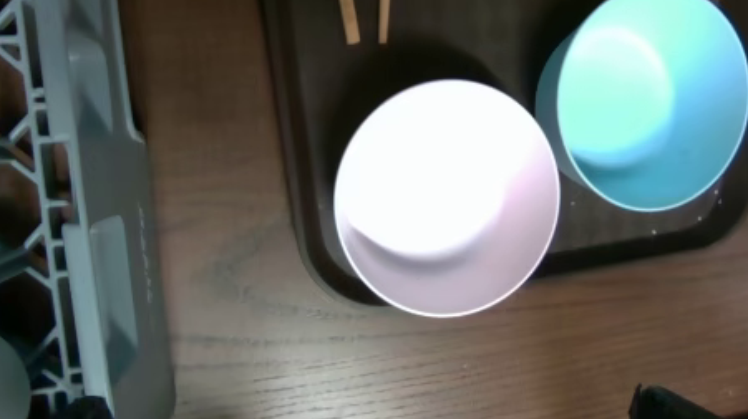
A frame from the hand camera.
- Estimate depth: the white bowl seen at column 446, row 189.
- about 12.3 in
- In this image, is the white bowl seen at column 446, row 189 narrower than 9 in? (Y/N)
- Y
